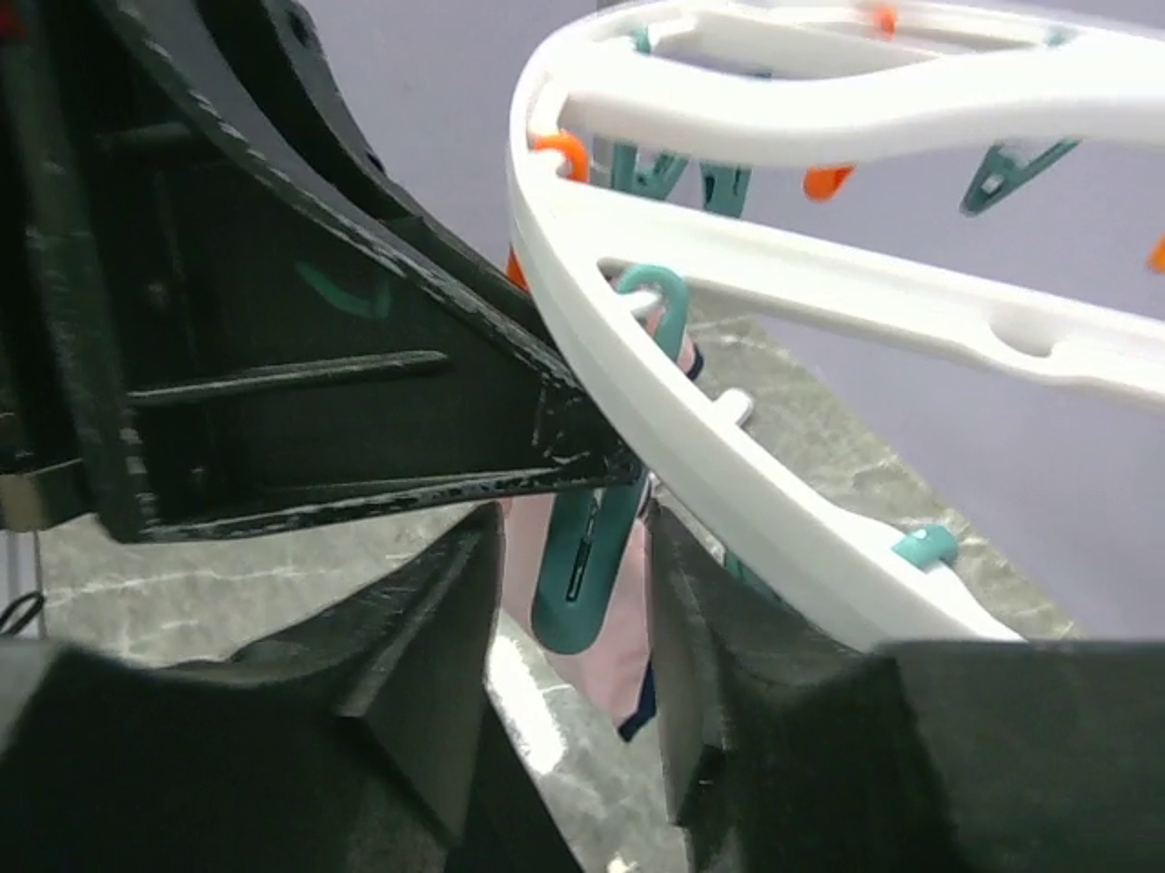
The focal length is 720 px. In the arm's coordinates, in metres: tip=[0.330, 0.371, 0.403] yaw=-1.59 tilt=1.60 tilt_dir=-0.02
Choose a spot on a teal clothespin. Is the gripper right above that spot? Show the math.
Teal clothespin: pixel (585, 564)
Going straight down, the gripper lands at: (570, 521)
Error right in the picture ≈ 0.003 m
Error up in the picture ≈ -0.012 m
Picture right, in the arm's axes = (cos(yaw), sin(yaw)) = (cos(-1.59), sin(-1.59)) = (-0.019, -1.000)
Picture up, in the arm's axes = (-sin(yaw), cos(yaw)) = (1.000, -0.019)
Move = error right × picture right + error up × picture up = 0.003 × (-0.019, -1.000) + (-0.012) × (1.000, -0.019) = (-0.012, -0.003) m
Goal = tip + move = (0.330, 0.371) + (-0.012, -0.003) = (0.318, 0.368) m
Length of the move = √((-0.012)² + (-0.003)²) = 0.012 m
Lined up (within 0.02 m)? 0.012 < 0.02, so yes
